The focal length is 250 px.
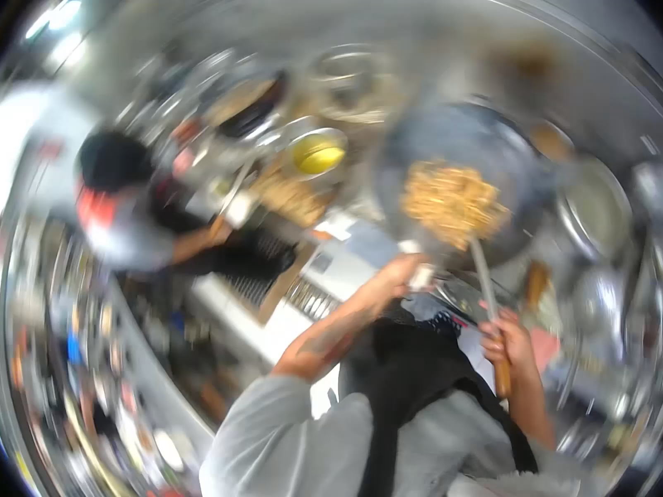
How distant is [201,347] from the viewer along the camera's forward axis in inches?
50.95

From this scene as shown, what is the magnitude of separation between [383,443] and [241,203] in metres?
0.860

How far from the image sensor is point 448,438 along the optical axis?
7.66 inches

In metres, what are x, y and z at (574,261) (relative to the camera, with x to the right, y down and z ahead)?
(0.757, 0.032, 0.515)

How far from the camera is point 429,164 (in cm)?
63.9

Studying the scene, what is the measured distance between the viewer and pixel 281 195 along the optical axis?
0.849 metres

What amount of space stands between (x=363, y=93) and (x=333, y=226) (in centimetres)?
51.3

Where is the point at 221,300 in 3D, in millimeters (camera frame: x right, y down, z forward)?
(-783, 361, 1660)

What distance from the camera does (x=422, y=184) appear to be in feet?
2.033

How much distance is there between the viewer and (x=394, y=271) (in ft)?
1.476

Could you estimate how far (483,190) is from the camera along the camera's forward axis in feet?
1.697

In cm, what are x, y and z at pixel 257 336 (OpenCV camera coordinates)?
(-50.0, 58.8, 158.5)

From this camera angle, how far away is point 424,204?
58.4 cm

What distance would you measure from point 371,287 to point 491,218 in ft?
1.180

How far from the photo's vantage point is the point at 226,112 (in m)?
0.932
